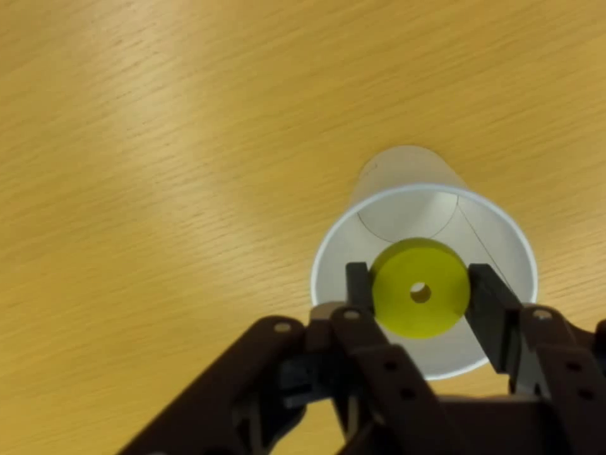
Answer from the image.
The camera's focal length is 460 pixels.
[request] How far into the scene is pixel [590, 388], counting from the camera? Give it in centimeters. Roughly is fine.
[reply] About 9 cm.
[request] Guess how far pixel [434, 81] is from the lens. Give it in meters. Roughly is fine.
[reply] About 0.25 m.
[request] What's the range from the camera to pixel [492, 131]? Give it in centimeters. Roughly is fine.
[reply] About 25 cm.
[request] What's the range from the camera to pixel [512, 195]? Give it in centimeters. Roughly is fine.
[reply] About 27 cm.
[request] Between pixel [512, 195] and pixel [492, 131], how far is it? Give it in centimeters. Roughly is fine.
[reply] About 4 cm.
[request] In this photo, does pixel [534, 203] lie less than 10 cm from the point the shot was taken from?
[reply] No.
